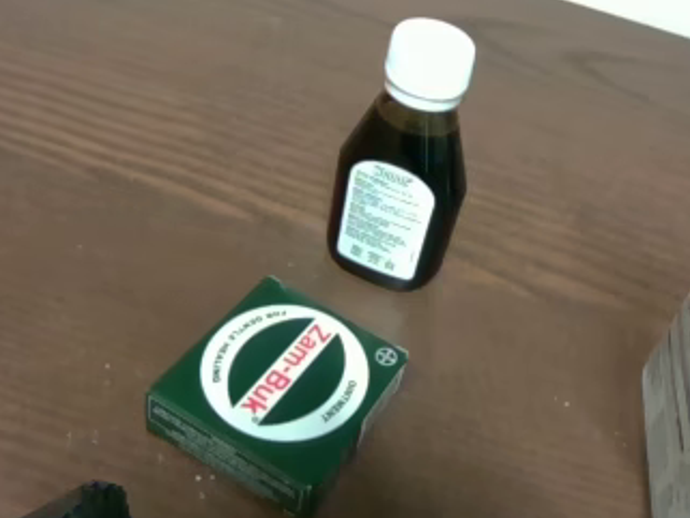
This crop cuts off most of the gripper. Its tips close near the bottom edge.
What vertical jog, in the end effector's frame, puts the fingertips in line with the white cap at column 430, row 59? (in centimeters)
In the gripper frame, the vertical correction needed to align with the white cap at column 430, row 59 is 3.1 cm up.
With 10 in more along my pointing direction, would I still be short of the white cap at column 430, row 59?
No
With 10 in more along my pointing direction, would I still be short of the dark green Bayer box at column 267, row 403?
No
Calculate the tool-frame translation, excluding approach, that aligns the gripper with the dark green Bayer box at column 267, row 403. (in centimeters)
It's 5.9 cm to the left and 6.8 cm down.
